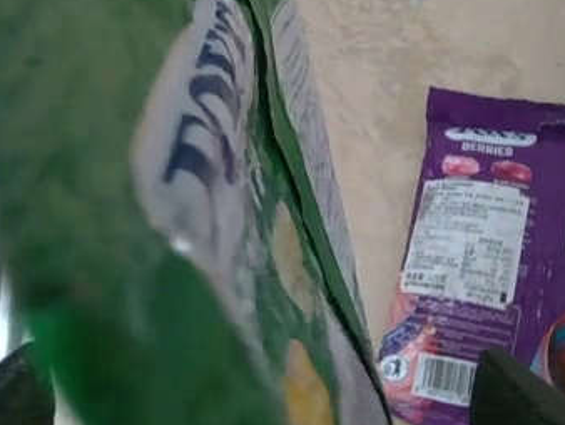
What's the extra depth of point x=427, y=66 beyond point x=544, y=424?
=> 29.6 cm
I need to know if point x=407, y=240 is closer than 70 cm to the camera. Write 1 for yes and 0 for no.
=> 1
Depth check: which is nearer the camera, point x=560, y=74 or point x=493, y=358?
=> point x=493, y=358
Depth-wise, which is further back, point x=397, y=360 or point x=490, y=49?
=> point x=490, y=49
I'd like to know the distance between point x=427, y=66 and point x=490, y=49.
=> 3.8 cm
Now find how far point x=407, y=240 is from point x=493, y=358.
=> 22.9 cm
